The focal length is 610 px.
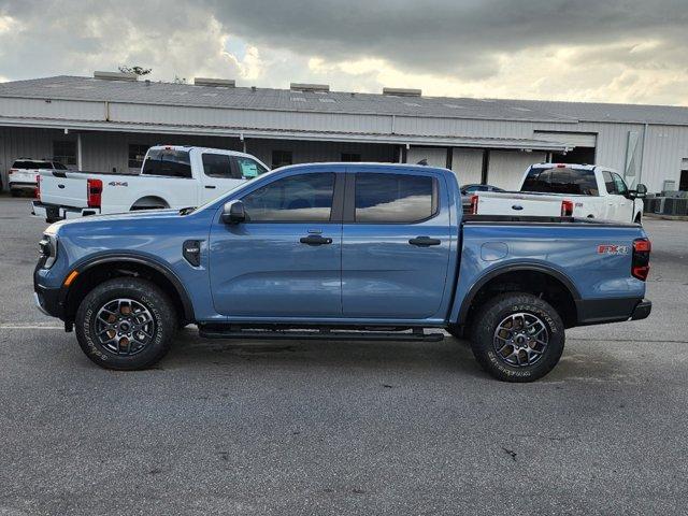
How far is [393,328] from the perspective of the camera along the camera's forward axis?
5301 millimetres

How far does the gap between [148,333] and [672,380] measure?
4.59 m

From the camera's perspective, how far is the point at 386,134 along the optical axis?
2883cm

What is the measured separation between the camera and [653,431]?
13.9ft

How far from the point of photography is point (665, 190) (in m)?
33.8

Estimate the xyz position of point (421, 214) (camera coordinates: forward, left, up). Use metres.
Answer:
(5.19, -0.66, 0.37)

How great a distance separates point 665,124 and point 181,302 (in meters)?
36.4

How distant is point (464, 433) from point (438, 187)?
2.13 meters

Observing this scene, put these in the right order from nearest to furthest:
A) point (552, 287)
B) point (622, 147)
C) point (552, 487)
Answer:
point (552, 487)
point (552, 287)
point (622, 147)

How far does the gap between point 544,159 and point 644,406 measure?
27841mm

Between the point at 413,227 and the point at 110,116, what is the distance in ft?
89.1

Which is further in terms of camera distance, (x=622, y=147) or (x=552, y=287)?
(x=622, y=147)

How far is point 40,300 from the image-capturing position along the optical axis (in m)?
5.21

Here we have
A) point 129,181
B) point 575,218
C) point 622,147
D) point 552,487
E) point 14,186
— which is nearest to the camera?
point 552,487

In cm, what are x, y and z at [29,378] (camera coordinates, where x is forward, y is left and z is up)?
(497, 257, -99)

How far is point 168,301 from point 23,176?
2435 centimetres

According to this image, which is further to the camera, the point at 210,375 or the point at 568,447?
the point at 210,375

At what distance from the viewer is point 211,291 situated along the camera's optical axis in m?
5.11

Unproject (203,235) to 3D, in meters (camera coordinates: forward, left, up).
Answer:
(5.07, 1.17, 0.18)

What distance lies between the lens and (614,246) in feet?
17.0

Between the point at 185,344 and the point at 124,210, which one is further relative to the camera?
the point at 124,210

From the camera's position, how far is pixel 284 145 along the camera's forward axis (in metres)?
30.8

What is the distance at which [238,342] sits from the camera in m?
6.30
